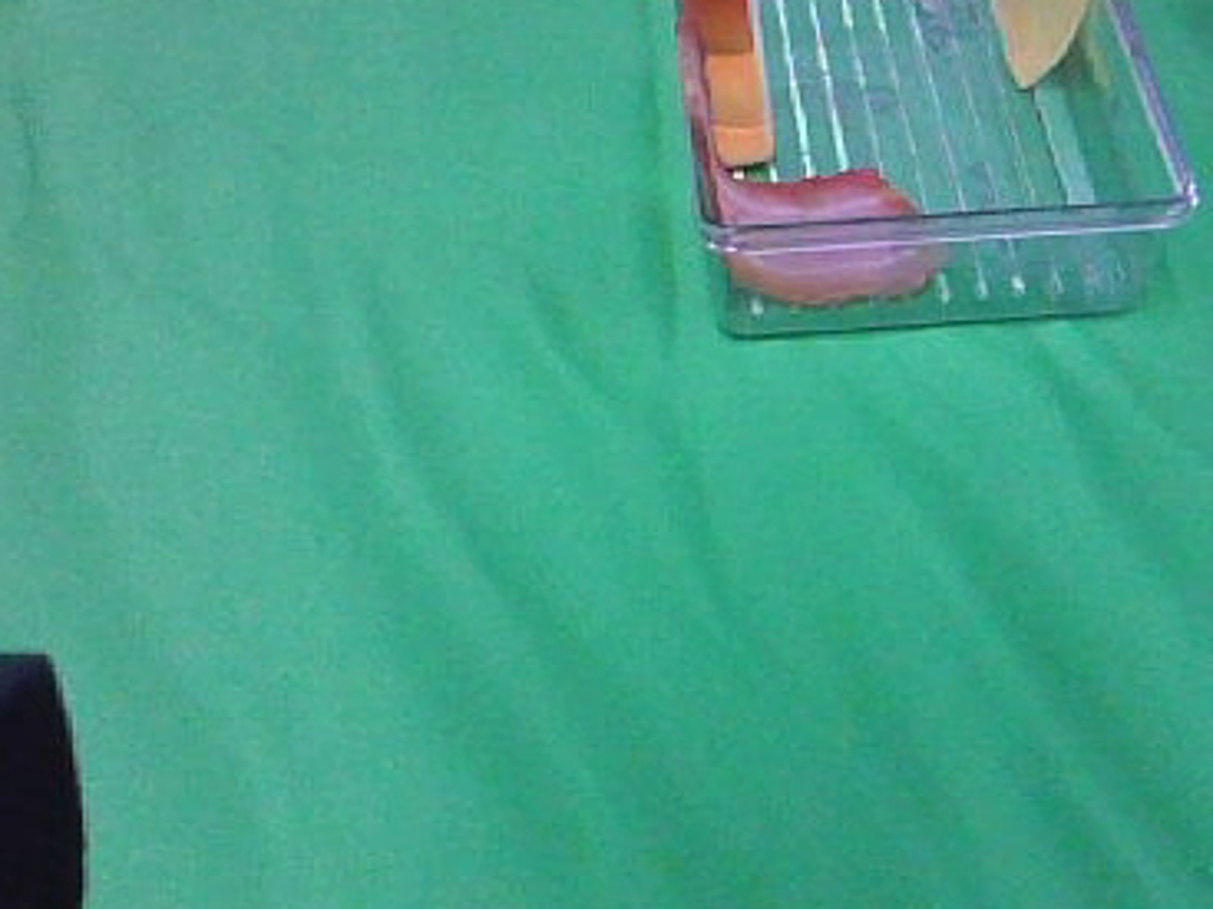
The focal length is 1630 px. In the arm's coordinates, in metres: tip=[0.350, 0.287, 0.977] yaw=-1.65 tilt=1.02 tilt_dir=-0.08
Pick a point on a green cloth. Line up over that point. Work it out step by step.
Green cloth: pixel (665, 755)
Spot straight below the gripper: below the image
Error right in the image ≈ -0.008 m
Error up in the image ≈ 0.106 m
Image right, in the arm's axes = (cos(yaw), sin(yaw)) = (cos(-1.65), sin(-1.65)) = (-0.079, -0.997)
Image up, in the arm's axes = (-sin(yaw), cos(yaw)) = (0.997, -0.079)
Move = error right × image right + error up × image up = -0.008 × (-0.079, -0.997) + 0.106 × (0.997, -0.079) = (0.106, 0.000) m
Target = tip + move = (0.350, 0.287) + (0.106, 0.000) = (0.456, 0.287) m
Length of the move = √(0.106² + 0.000²) = 0.106 m
Already lined up (within 0.02 m)? 0.106 ≥ 0.02, so no
